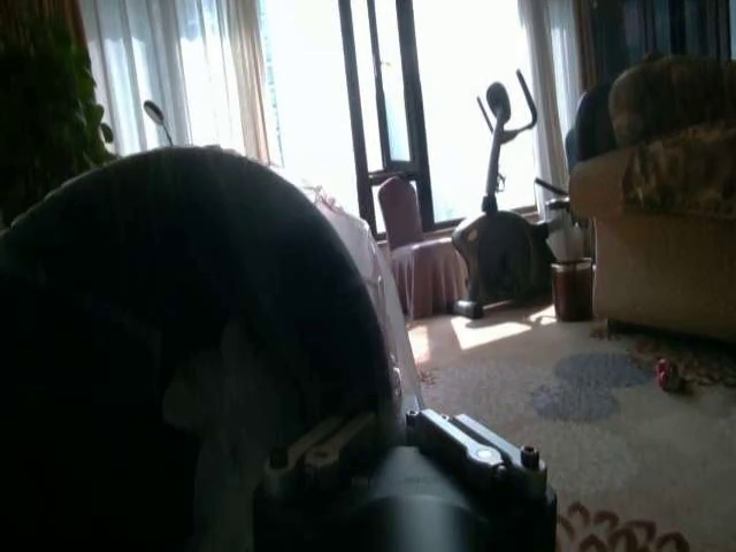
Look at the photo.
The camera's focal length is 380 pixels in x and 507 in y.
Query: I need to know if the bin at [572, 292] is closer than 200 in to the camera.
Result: Yep
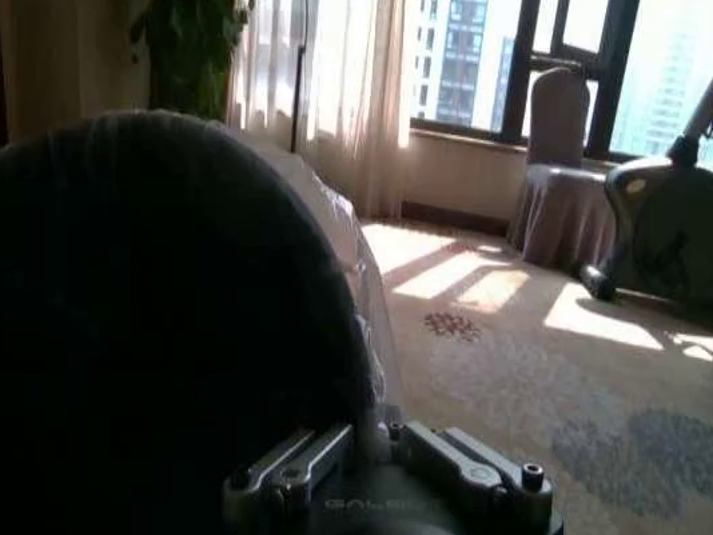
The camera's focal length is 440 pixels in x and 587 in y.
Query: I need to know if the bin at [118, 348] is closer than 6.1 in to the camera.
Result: Nope
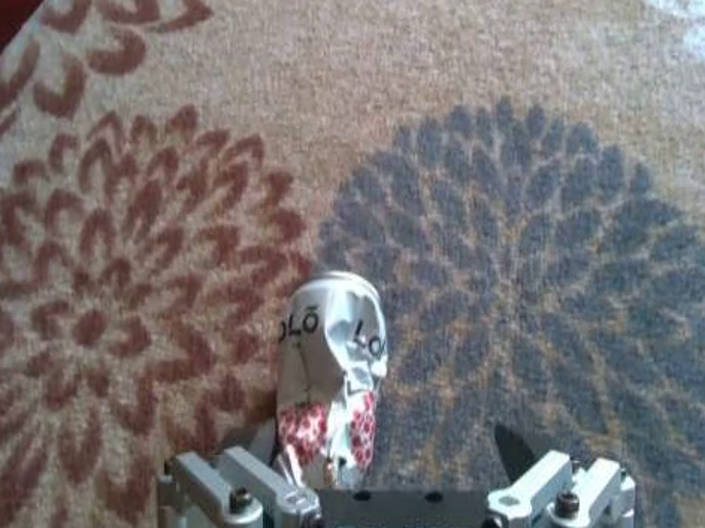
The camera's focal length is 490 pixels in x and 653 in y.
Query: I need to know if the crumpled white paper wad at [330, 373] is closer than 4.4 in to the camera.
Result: Nope
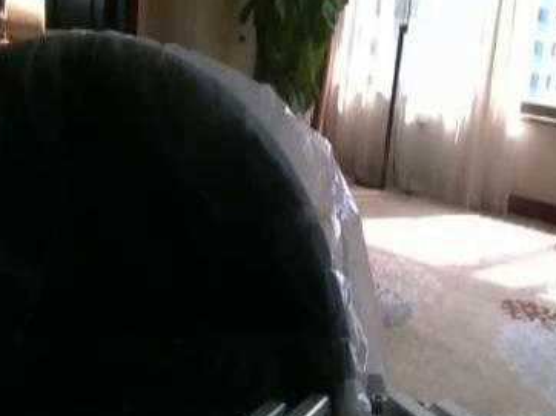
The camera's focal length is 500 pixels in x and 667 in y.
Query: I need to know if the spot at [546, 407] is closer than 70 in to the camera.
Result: Yep
